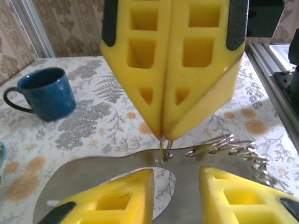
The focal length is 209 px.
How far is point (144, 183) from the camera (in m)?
0.076
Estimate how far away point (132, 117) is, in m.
0.434
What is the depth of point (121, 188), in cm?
7.3
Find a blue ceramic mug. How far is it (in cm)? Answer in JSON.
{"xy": [45, 93], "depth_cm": 39.4}
